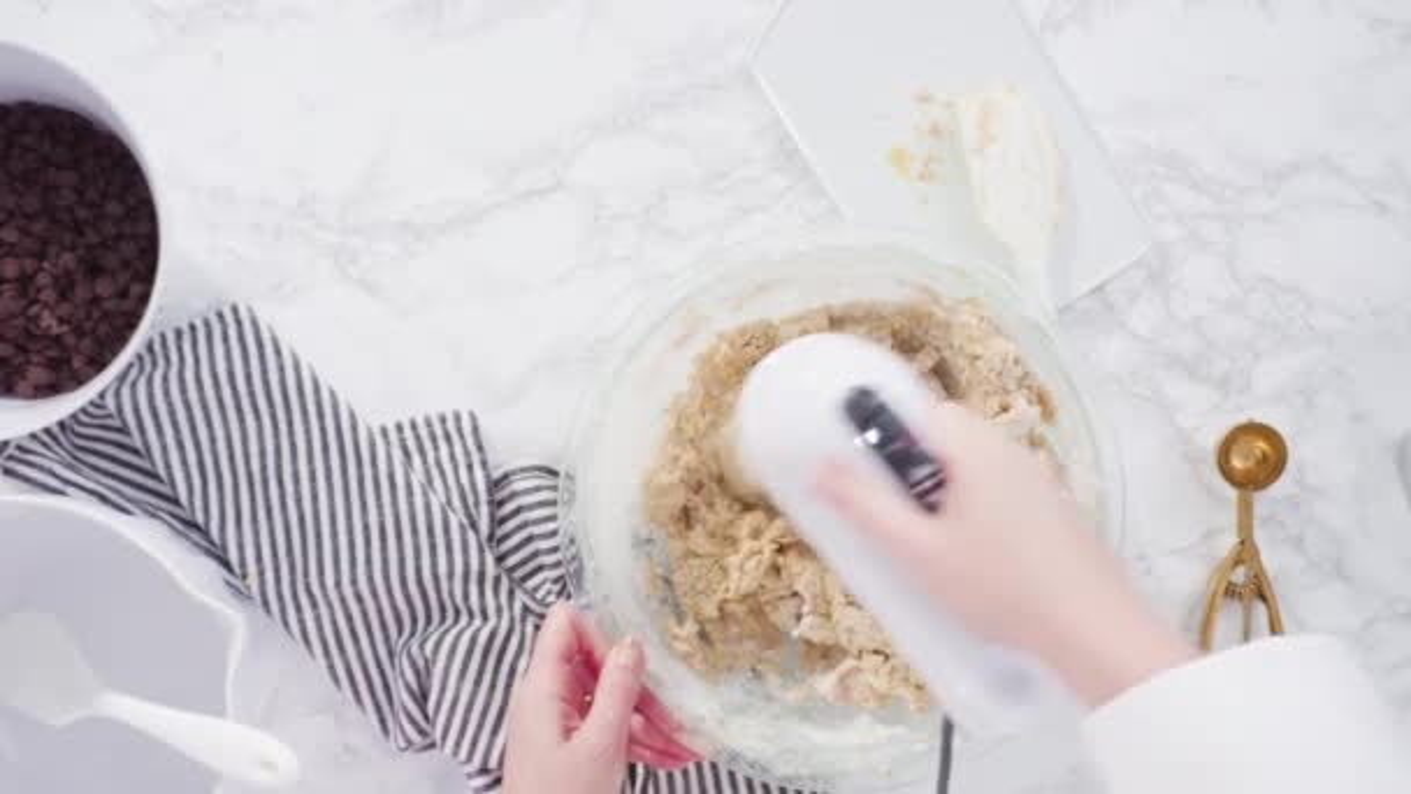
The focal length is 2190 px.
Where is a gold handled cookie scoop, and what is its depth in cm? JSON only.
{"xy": [1247, 477], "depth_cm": 119.1}
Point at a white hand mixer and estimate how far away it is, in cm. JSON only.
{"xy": [887, 451], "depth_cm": 93.0}
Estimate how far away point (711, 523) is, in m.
1.11
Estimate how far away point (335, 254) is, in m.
1.21
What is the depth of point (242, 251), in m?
1.21
